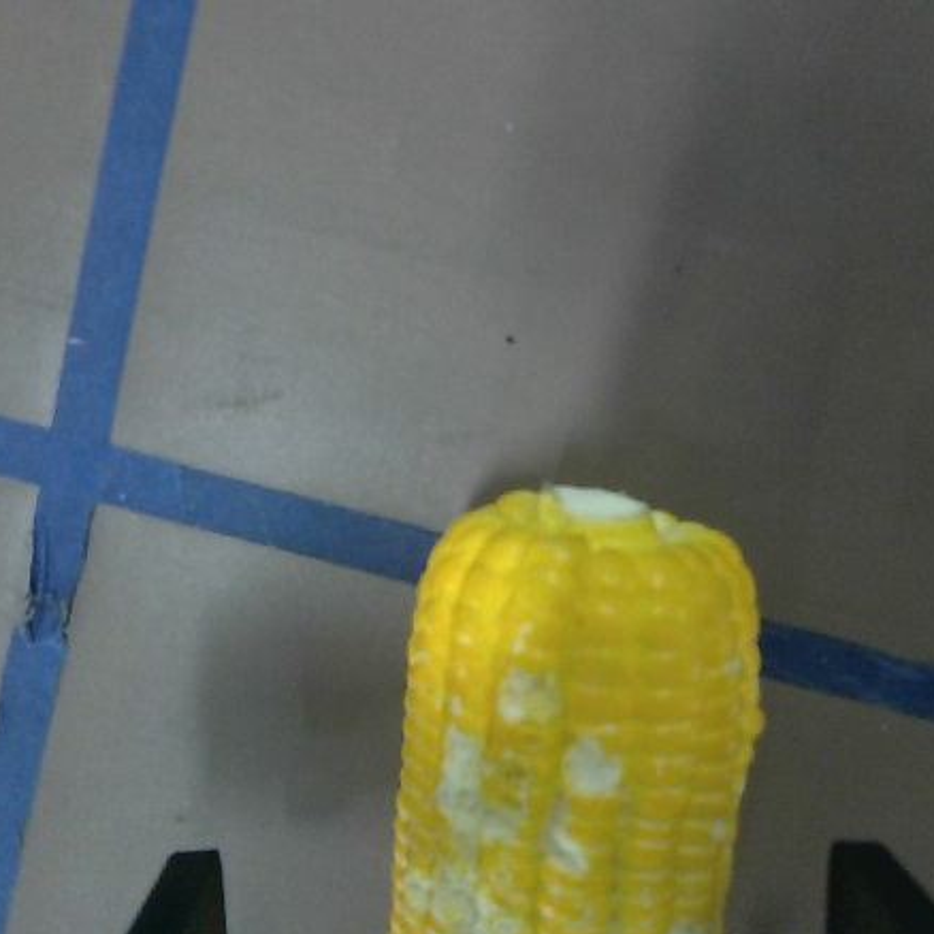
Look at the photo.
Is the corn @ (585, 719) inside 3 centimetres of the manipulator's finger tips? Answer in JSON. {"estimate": false}
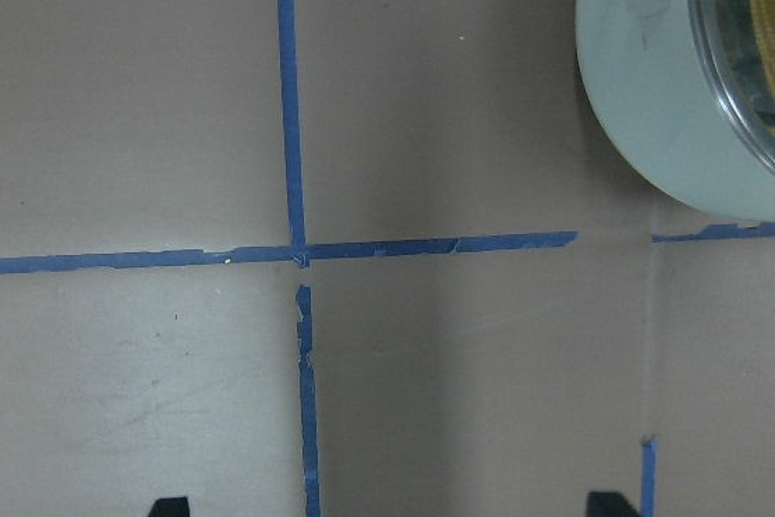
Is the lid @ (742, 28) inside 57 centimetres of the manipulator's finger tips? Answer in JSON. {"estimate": true}
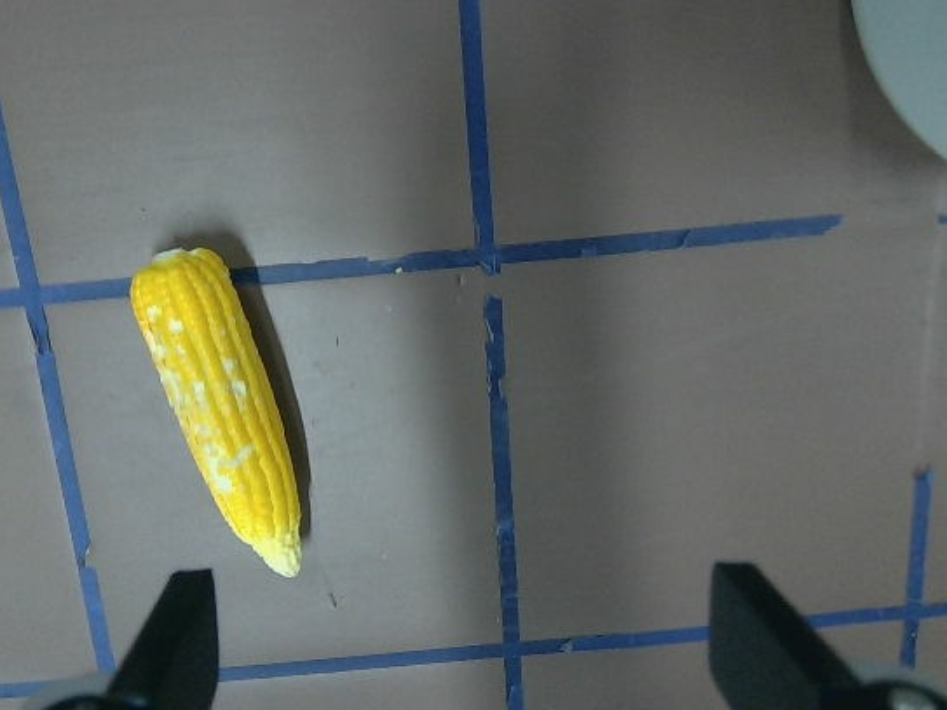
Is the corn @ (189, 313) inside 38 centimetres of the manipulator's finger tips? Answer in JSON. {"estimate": true}
